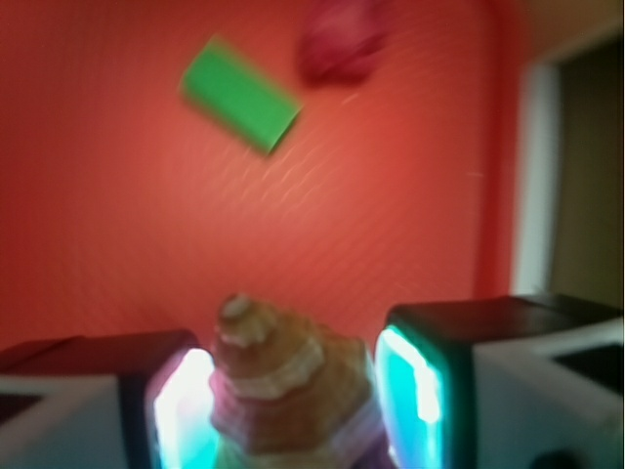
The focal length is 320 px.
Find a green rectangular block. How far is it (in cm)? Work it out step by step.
Location: (220, 82)
Edge pixels: (194, 61), (287, 129)
Size in the image = √((287 − 194)² + (129 − 61)²) = 115 px
Physical size ≈ 6.0 cm
Distance from the camera = focal length × physical size / size in the image = 320 × 6.0 / 115 = 16.7 cm
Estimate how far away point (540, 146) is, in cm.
20.4
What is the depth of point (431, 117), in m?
0.194
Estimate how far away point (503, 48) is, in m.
0.188
